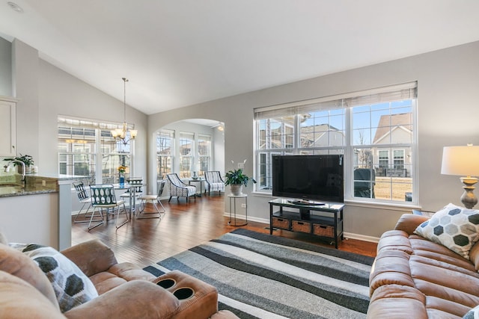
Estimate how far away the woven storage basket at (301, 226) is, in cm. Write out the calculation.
Opposite edges: (291, 225), (311, 227)
Actual size ≈ 30.6 cm
Size in pixels = √((311 - 291)² + (227 - 225)²) = 20 px
Focal length ≈ 230 px
Distance = focal length × actual size / size in pixels = 230 × 30.6 / 20 = 351.9 cm
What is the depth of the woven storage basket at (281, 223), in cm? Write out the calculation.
Opposite edges: (272, 222), (289, 224)
Actual size ≈ 29.2 cm
Size in pixels = √((289 - 272)² + (224 - 222)²) = 17 px
Distance = focal length × actual size / size in pixels = 230 × 29.2 / 17 = 395.1 cm
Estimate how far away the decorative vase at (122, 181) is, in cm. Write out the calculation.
Opposite edges: (121, 172), (121, 187)
Actual size ≈ 34.9 cm
Size in pixels = 187 - 172 = 15 px
Distance = focal length × actual size / size in pixels = 230 × 34.9 / 15 = 535.1 cm
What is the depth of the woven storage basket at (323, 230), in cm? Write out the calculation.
Opposite edges: (313, 229), (334, 232)
Actual size ≈ 32.1 cm
Size in pixels = √((334 - 313)² + (232 - 229)²) = 21 px
Distance = focal length × actual size / size in pixels = 230 × 32.1 / 21 = 351.6 cm
